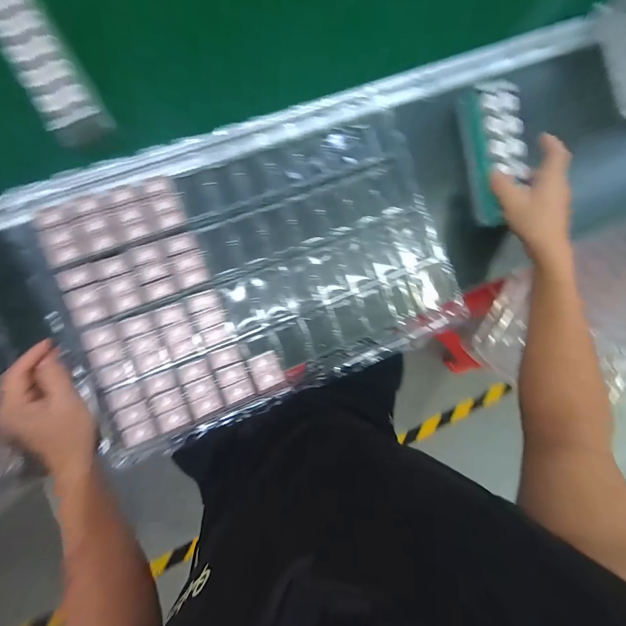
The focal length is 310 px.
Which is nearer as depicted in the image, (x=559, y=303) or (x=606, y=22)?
(x=559, y=303)

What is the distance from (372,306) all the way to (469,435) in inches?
37.17

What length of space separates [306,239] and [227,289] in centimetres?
12.6

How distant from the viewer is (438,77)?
0.463m

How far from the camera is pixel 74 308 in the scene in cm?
36.7

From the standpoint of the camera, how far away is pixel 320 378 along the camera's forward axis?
42.4cm

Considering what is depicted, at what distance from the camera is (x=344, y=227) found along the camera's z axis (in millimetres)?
431

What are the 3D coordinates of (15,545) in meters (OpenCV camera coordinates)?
(-1.002, 0.784, 1.034)

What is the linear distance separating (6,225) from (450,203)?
59.8 centimetres

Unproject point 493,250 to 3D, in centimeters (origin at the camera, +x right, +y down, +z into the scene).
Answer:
(27.2, -9.5, 46.4)

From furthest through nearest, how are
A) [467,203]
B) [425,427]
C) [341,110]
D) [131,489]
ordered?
1. [425,427]
2. [131,489]
3. [467,203]
4. [341,110]

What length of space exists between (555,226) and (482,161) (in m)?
0.145

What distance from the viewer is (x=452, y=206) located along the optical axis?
1.566 ft

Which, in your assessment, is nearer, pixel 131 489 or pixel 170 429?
pixel 170 429

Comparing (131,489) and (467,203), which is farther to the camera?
(131,489)

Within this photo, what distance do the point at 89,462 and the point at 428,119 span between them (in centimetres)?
62.8

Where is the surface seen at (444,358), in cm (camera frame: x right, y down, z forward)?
(53.3, 18.6, 125.2)

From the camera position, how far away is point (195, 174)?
402 mm

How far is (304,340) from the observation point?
0.423m

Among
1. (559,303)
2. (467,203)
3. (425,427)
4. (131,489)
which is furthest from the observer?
(425,427)

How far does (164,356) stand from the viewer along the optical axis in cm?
38.5

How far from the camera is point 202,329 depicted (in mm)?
397

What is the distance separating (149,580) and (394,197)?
576 mm
